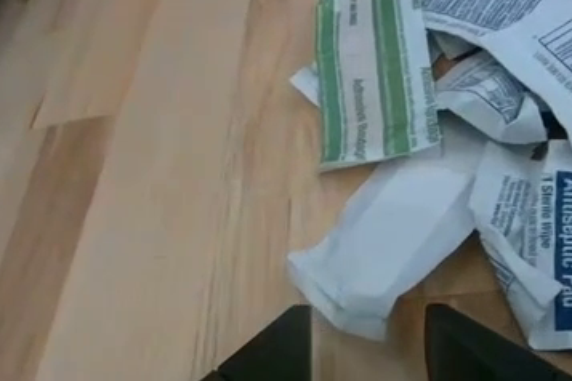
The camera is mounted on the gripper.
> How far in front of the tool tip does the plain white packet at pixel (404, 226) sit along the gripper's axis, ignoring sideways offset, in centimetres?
1.7 centimetres
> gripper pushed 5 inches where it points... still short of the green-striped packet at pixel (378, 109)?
no
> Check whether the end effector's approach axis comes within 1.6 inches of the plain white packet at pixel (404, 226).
yes
